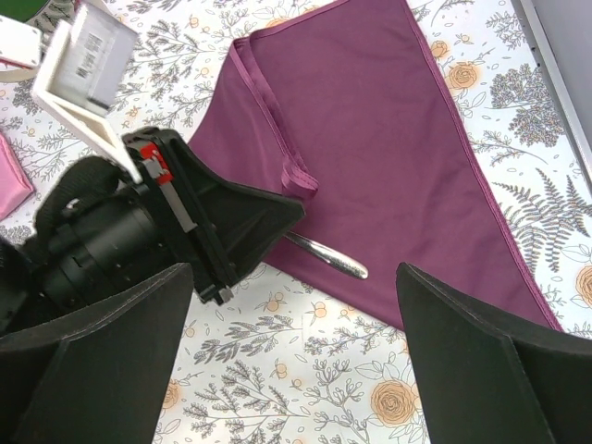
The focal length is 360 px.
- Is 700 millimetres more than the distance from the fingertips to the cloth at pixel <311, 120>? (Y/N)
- Y
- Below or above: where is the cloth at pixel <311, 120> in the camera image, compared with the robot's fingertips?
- above
